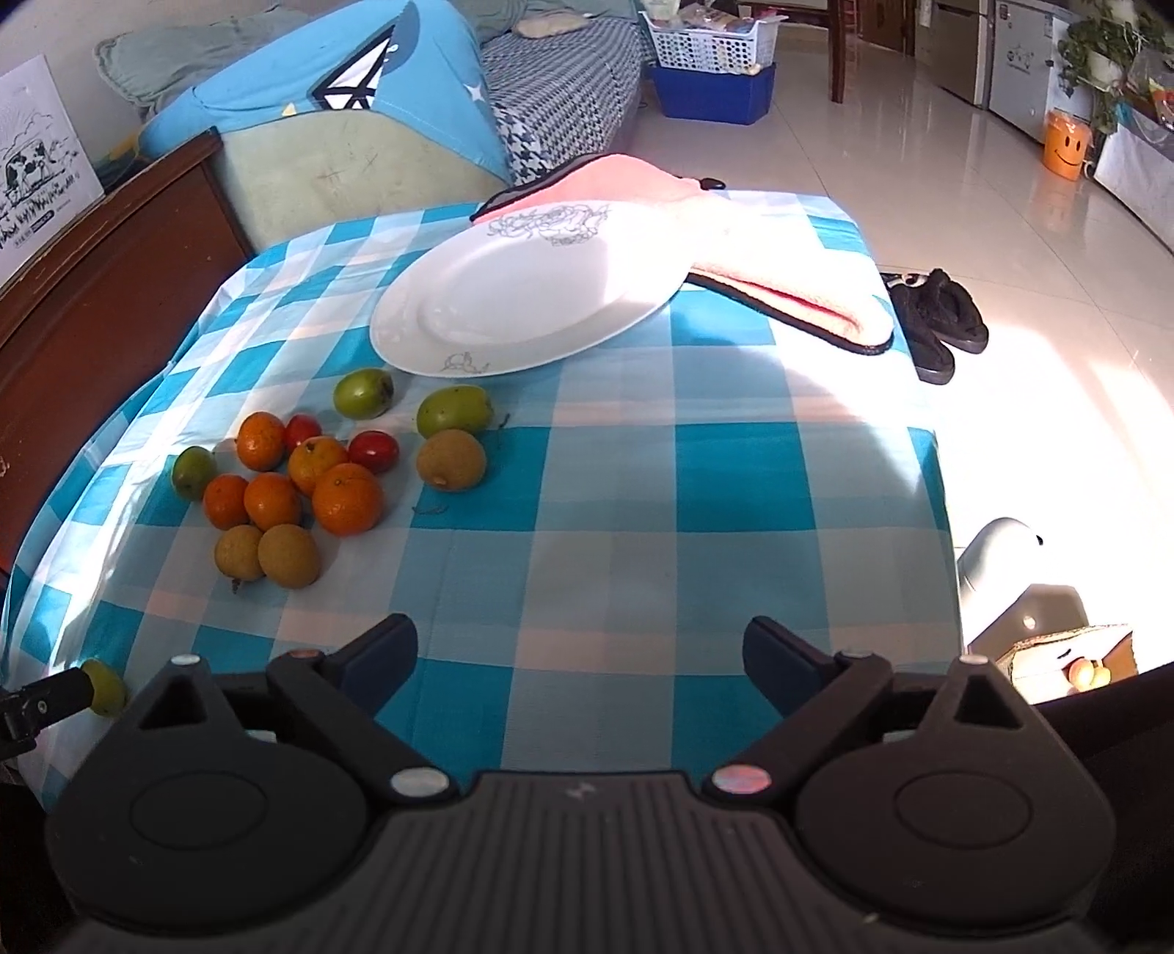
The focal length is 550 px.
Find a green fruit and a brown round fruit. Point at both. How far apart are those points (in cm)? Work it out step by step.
Green fruit: pixel (450, 409), depth ≈ 24.0 cm
Brown round fruit: pixel (450, 461), depth ≈ 22.5 cm
Difference across the image ≈ 2.5 cm
Depth difference = 24.0 - 22.5 = 1.5 cm
Total distance = sqrt(difference across the image^2 + depth difference^2) = sqrt(2.5^2 + 1.5^2) = 2.9 cm
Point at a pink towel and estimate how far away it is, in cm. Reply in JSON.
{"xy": [743, 256], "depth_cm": 28.2}
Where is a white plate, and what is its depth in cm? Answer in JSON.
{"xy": [544, 282], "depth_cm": 32.7}
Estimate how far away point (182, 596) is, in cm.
23.3
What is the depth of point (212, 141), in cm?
39.6
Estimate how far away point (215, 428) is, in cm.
31.4
